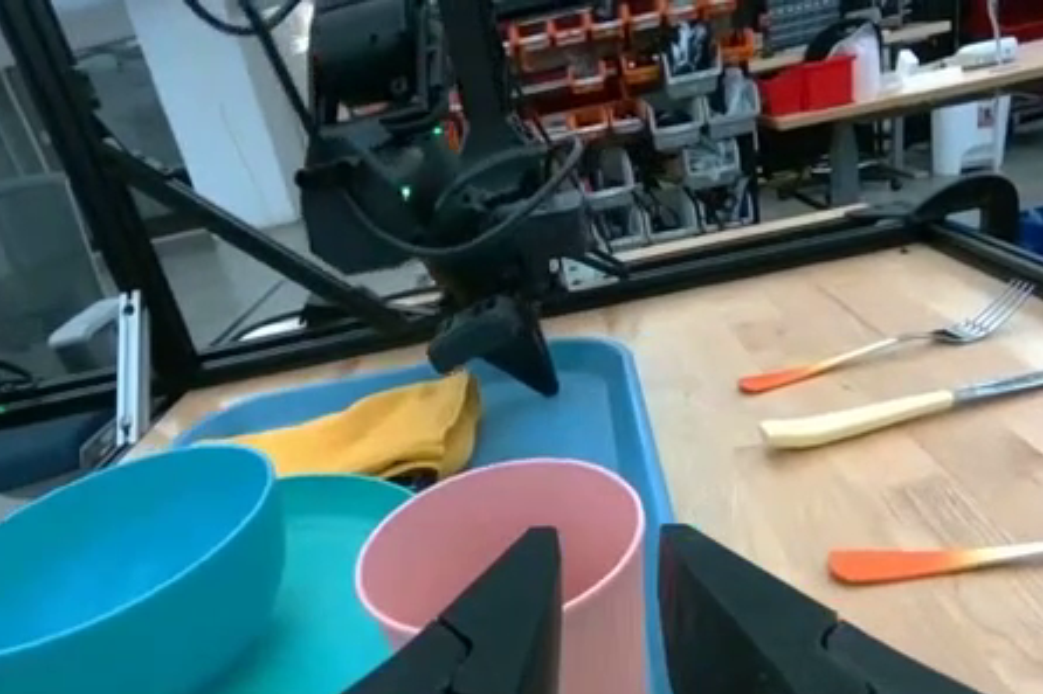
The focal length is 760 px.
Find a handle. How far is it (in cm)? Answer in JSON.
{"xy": [791, 433], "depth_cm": 41.0}
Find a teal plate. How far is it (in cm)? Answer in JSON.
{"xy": [323, 646], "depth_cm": 33.6}
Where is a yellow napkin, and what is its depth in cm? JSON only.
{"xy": [401, 433], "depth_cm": 46.5}
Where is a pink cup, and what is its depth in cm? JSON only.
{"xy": [447, 533], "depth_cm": 22.8}
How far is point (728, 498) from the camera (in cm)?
38.8
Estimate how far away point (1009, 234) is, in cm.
66.6
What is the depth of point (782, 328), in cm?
57.0
